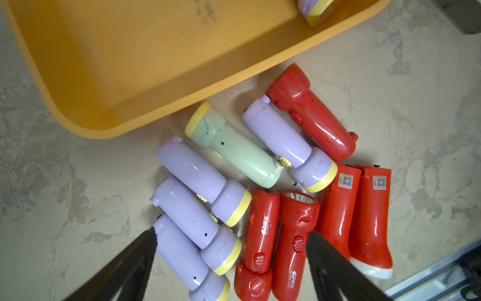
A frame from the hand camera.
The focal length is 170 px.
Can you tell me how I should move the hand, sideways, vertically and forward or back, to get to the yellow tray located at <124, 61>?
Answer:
14.1 centimeters left, 8.2 centimeters up and 17.9 centimeters forward
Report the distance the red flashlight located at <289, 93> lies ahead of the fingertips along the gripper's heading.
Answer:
13.0 centimeters
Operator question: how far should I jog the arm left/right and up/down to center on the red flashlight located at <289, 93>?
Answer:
6.3 centimeters right and 5.3 centimeters up
